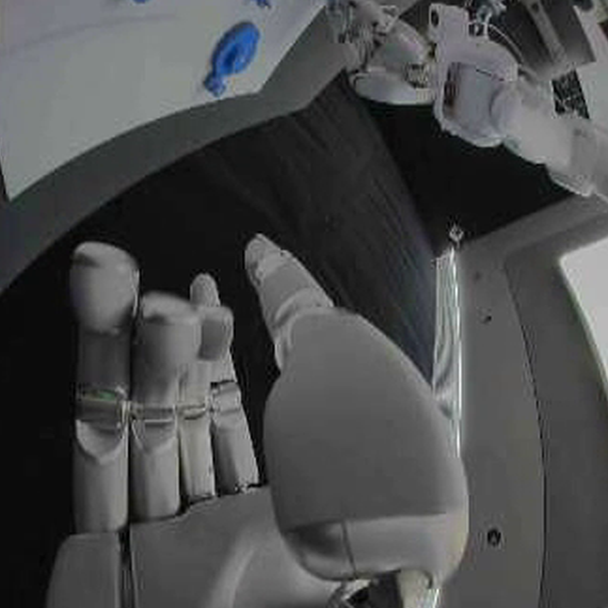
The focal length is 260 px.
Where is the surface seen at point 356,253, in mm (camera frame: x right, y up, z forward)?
(308, 238, 1469)

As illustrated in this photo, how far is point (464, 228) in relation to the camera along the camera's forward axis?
2852 mm

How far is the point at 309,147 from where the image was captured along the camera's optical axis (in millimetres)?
1394

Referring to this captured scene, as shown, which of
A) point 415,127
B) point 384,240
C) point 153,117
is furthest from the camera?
point 415,127

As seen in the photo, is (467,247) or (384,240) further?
(467,247)

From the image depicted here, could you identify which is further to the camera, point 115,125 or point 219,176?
point 219,176

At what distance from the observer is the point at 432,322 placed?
90.31 inches

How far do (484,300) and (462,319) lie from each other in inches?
10.45

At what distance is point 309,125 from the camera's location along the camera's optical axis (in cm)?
147.9

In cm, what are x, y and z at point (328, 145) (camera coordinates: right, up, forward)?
(18.2, 83.1, 158.0)

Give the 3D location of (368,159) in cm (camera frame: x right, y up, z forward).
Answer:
(57.1, 99.9, 207.4)

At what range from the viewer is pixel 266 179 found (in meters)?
1.05

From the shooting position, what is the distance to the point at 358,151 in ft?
6.44

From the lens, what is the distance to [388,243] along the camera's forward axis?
1.89 meters

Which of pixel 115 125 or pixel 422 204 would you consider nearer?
pixel 115 125

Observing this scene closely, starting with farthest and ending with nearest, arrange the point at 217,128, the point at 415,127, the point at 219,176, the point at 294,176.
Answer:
the point at 415,127 > the point at 294,176 > the point at 219,176 > the point at 217,128

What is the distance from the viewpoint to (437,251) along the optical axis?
306.8 cm

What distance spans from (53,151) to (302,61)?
45.6 centimetres

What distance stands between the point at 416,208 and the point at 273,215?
100.64 inches

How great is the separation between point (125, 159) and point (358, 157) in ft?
6.47

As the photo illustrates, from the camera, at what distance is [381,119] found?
2.70 metres

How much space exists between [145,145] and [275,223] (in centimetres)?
77.9

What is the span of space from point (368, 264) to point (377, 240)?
29.0 centimetres
